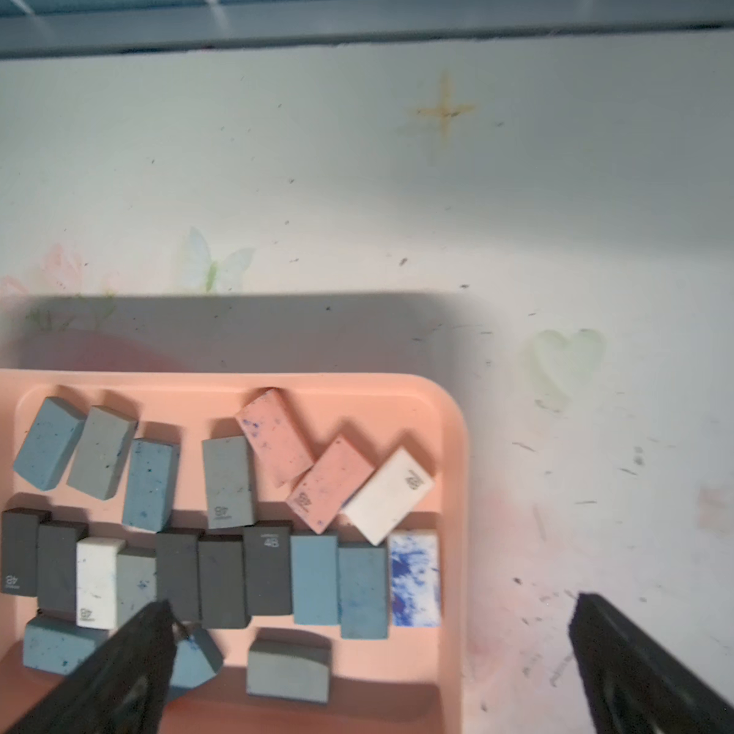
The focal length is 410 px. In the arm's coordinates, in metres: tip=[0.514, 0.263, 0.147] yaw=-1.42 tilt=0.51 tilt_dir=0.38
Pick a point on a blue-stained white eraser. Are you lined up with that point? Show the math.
Blue-stained white eraser: pixel (413, 546)
Spot straight below the gripper: (392, 491)
Offset right in the image ≈ 0.011 m
Offset up in the image ≈ -0.026 m
Image right, in the arm's axes = (cos(yaw), sin(yaw)) = (cos(-1.42), sin(-1.42)) = (0.150, -0.989)
Image up, in the arm's axes = (-sin(yaw), cos(yaw)) = (0.989, 0.150)
Move = offset right · image right + offset up · image up = 0.011 · (0.150, -0.989) + (-0.026) · (0.989, 0.150) = (-0.024, -0.015) m
Goal = tip + move = (0.514, 0.263) + (-0.024, -0.015) = (0.490, 0.248) m
Distance to move = √((-0.024)² + (-0.015)²) = 0.028 m
Lined up (within 0.02 m)? 0.028 ≥ 0.02, so no
